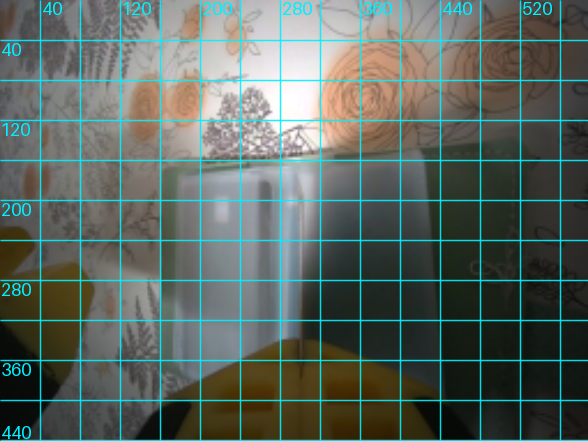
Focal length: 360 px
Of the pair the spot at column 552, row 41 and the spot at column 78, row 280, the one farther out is the spot at column 78, row 280.
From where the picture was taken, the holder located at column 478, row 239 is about 10.0 cm away.
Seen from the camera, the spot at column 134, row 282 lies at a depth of 21.8 cm.
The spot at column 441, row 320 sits 10.6 cm from the camera.
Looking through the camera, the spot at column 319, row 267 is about 12.0 cm away.
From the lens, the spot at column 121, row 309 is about 22.8 cm away.
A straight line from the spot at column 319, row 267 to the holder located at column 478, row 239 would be 4.9 cm long.
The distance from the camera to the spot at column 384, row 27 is 11.9 cm.
